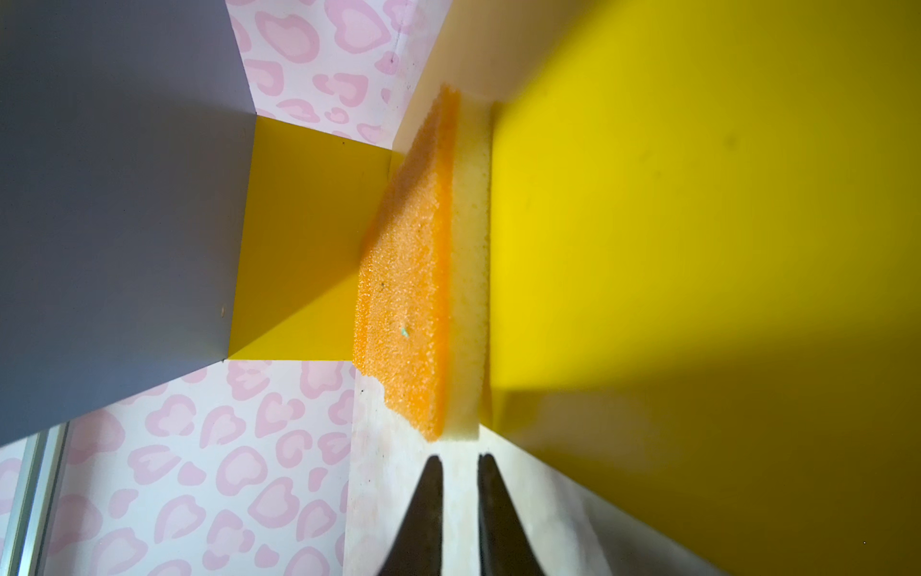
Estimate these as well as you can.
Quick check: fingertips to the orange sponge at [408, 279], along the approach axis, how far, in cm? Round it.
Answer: 6
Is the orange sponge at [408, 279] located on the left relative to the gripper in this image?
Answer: Yes.
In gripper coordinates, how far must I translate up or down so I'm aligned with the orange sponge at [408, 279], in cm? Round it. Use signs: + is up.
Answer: 3
